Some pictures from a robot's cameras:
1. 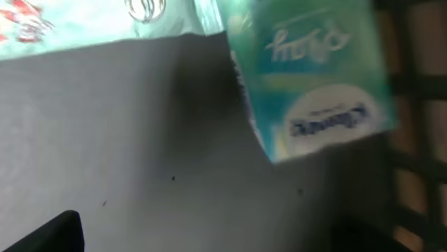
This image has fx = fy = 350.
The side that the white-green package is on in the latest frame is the right.
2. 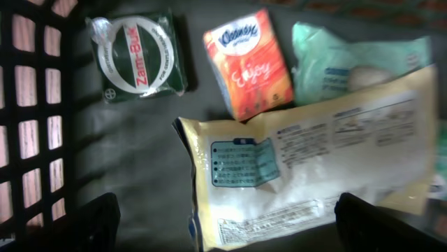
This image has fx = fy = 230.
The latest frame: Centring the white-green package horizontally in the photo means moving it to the left.
